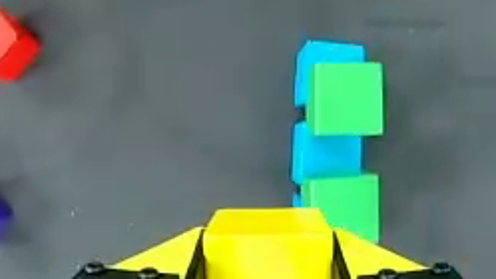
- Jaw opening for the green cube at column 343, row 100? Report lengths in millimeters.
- approx. 31 mm
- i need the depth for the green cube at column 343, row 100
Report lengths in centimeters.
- approx. 17.4 cm
